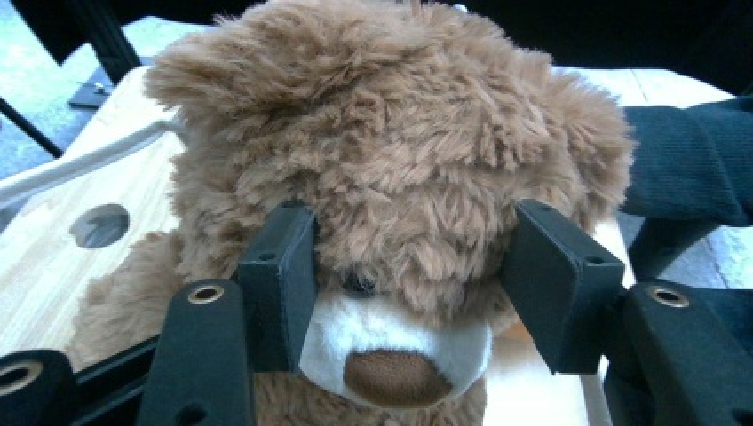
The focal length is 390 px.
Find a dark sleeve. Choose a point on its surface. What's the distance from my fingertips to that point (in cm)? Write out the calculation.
Where the fingertips would meet: pixel (409, 239), depth ≈ 11.4 cm
Dark sleeve: pixel (693, 164), depth ≈ 36.1 cm
Forward = object depth - fingertip depth = 36.1 - 11.4 = 24.7 cm
Right of the fingertips ≈ 29.0 cm
Down from the fingertips ≈ -5.4 cm
Straight-line distance = √(forward² + right² + down²) = √(24.7² + 29.0² + (-5.4)²) = 38.5 cm
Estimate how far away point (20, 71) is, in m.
1.397
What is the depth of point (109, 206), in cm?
38.3
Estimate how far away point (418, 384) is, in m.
0.109
